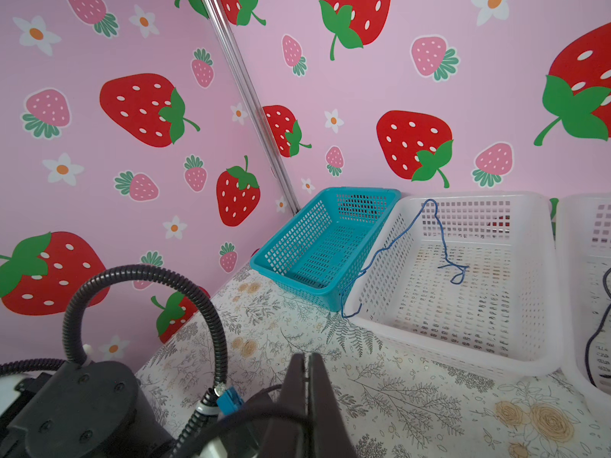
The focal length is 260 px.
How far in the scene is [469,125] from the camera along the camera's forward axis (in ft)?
1.714

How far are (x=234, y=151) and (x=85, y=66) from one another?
384 mm

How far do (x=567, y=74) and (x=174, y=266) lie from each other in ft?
3.012

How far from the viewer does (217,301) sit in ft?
2.416

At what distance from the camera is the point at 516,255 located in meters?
0.494

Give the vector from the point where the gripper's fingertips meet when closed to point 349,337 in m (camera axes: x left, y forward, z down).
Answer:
(-0.086, 0.408, 0.148)

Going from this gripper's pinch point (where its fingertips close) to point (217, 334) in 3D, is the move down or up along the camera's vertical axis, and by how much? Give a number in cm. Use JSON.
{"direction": "down", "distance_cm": 2.7}

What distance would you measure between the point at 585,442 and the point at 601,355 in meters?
0.111

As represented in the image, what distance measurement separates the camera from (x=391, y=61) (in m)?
0.544

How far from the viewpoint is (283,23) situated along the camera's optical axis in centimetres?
64.5

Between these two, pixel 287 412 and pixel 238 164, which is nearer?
pixel 287 412

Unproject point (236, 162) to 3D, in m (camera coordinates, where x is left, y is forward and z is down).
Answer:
(0.227, 0.838, -0.205)

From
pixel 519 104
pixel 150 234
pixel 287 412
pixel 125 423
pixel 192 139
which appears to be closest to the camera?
pixel 287 412

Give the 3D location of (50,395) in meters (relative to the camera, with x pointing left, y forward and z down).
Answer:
(0.169, 0.173, 0.103)

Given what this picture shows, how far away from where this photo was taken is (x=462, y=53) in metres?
0.466

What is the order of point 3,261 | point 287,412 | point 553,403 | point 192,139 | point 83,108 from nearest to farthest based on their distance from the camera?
point 287,412
point 553,403
point 3,261
point 83,108
point 192,139

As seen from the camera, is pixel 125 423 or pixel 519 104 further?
pixel 519 104

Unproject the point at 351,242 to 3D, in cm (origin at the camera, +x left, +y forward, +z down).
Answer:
(-12.7, 71.8, 3.6)

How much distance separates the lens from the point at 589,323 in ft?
1.218

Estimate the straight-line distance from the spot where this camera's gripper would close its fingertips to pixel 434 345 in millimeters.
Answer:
299

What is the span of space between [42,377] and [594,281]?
729 millimetres

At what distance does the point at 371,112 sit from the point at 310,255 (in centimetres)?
39.0

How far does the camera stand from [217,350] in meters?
0.198

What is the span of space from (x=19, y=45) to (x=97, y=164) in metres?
0.226

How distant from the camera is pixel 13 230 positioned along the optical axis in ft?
1.669

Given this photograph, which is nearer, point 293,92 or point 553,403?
point 553,403

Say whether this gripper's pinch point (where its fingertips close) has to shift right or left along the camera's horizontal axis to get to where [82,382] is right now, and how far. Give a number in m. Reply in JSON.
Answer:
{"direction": "left", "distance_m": 0.155}
